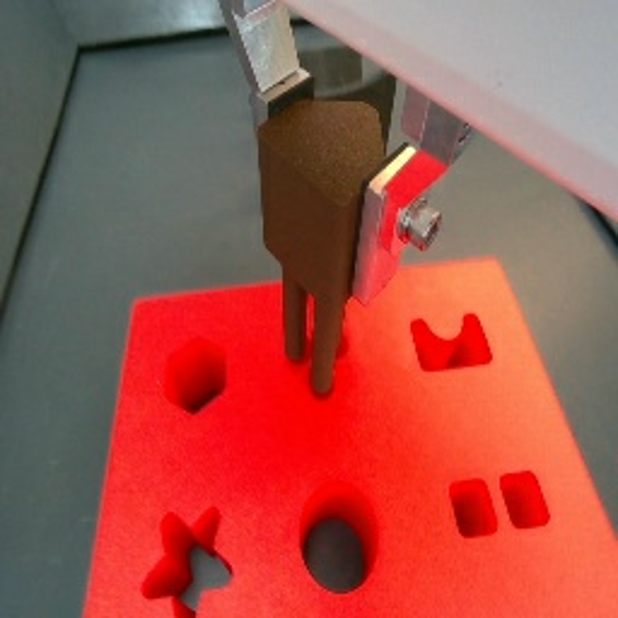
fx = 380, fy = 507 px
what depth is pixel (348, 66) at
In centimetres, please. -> 40.0
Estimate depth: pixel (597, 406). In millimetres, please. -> 246
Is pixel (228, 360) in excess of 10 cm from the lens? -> yes
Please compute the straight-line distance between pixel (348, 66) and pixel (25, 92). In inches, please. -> 12.8
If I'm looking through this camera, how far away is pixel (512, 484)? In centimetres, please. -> 18.3
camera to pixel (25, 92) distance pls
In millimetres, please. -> 370
